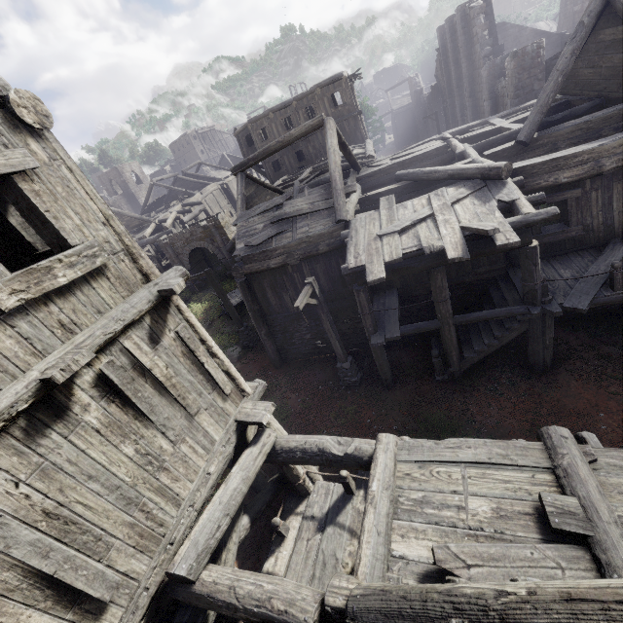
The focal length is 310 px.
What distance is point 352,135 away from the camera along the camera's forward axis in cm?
2670

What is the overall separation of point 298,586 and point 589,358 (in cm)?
1071

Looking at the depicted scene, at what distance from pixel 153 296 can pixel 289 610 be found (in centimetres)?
418

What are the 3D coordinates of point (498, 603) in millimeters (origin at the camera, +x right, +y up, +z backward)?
(1222, -1901, -2031)

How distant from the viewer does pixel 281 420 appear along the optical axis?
12.1 meters

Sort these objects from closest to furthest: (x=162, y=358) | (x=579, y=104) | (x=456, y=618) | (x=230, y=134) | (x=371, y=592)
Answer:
1. (x=456, y=618)
2. (x=371, y=592)
3. (x=162, y=358)
4. (x=579, y=104)
5. (x=230, y=134)

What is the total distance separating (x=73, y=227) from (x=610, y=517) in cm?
676

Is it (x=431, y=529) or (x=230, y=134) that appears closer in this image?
(x=431, y=529)

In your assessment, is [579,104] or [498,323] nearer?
[498,323]

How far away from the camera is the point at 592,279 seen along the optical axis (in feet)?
27.8

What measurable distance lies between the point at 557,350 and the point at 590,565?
9121mm

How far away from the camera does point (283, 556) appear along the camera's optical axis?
6.32 meters

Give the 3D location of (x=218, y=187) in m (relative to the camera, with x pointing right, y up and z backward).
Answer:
(-11.91, 15.90, -39.91)

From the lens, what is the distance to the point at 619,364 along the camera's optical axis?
29.6 feet

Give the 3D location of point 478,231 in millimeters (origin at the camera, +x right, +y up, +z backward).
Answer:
(3871, 1862, -7223)

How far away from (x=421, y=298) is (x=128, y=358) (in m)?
9.99

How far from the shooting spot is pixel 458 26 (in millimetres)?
22844

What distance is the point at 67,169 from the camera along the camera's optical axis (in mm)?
3967

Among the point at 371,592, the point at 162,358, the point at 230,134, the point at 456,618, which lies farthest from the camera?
the point at 230,134

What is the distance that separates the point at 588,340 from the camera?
33.1 feet

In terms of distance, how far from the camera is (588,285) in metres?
8.38

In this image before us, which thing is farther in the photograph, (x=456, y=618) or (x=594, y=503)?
(x=594, y=503)

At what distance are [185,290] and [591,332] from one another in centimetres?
2668
